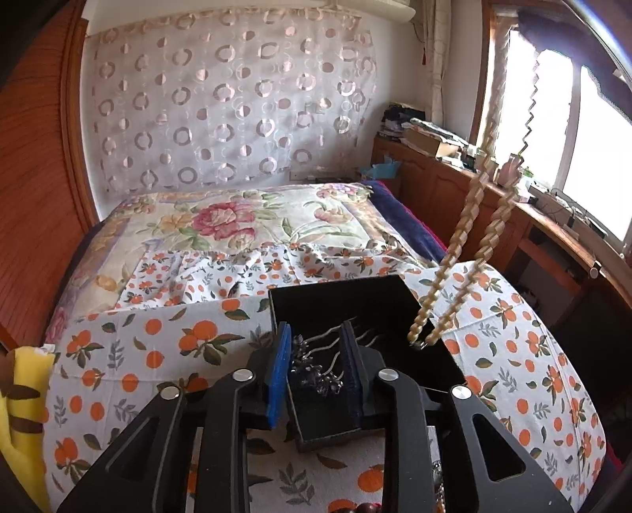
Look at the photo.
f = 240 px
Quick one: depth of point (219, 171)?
171.2 cm.
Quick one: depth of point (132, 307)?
51.7 cm.
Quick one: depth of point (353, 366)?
8.3 cm.
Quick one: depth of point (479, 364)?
21.4 cm.
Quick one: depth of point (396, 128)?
172.8 cm.
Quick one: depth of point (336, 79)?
147.7 cm.
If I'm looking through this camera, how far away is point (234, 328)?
23.3 cm.
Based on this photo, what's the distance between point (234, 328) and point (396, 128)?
209.1 cm.
